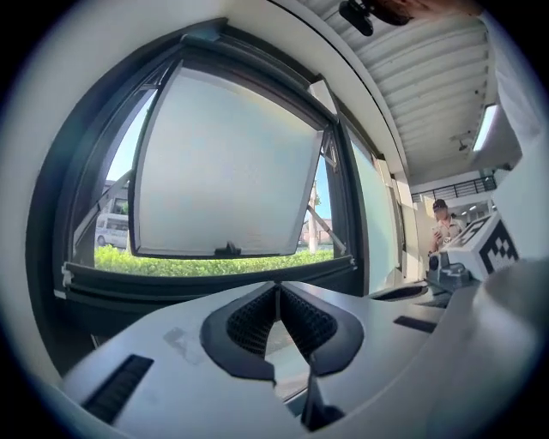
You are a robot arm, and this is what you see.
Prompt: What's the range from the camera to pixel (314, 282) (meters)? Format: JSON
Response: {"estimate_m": 0.325}

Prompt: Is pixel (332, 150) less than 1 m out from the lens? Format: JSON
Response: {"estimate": true}

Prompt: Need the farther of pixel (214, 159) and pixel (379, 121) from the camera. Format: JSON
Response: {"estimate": "pixel (379, 121)"}

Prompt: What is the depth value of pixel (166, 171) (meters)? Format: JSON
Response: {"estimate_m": 0.378}

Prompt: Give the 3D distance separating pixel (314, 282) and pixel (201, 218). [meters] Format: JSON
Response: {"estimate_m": 0.473}

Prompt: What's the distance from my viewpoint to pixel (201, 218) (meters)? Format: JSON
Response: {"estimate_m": 0.483}

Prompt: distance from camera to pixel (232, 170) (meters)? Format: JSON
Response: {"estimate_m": 0.508}

